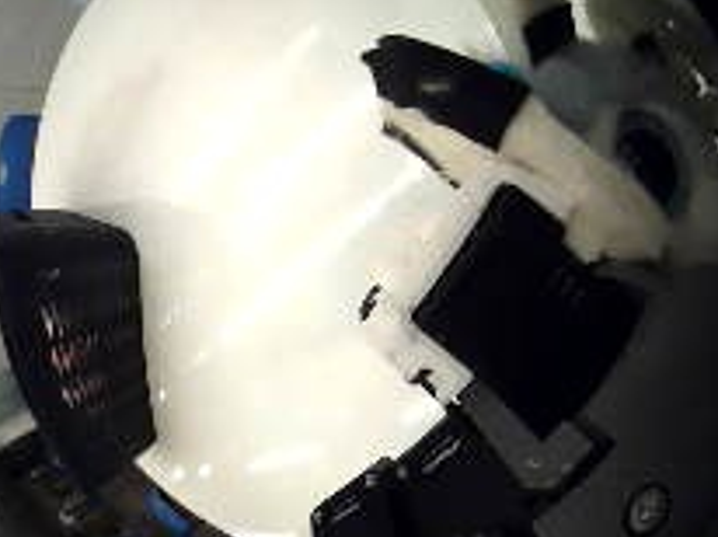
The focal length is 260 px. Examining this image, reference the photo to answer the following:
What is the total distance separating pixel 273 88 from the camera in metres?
0.15

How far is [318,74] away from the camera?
0.465 ft

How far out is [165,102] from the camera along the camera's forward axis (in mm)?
171

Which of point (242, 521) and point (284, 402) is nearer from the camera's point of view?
point (284, 402)

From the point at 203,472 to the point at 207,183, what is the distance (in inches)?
13.56

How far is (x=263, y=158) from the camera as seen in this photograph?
0.16 metres

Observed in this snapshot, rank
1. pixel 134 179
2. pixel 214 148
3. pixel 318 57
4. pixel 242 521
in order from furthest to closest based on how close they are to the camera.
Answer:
pixel 242 521, pixel 134 179, pixel 214 148, pixel 318 57

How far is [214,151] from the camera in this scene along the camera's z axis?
166 millimetres

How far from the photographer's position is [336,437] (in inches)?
6.91

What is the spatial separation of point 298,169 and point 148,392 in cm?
31.8

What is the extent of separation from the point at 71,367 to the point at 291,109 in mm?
282

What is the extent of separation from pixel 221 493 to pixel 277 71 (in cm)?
45.1

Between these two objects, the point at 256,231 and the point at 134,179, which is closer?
the point at 256,231

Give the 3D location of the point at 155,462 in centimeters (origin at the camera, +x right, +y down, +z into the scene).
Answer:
(-32.1, 32.0, 27.5)

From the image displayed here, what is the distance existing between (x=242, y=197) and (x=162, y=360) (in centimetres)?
20.4

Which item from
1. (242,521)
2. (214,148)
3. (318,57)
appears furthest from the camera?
(242,521)

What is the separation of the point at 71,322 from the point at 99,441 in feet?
0.51

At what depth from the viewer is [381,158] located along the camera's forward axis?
142 millimetres

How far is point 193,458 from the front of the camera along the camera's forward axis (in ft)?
0.77

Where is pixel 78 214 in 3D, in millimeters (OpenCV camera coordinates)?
(-363, -83, 220)

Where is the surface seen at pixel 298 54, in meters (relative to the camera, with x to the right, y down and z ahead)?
(-0.033, -0.142, 0.142)

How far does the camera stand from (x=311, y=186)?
6.05 inches

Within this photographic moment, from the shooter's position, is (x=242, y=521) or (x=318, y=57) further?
(x=242, y=521)
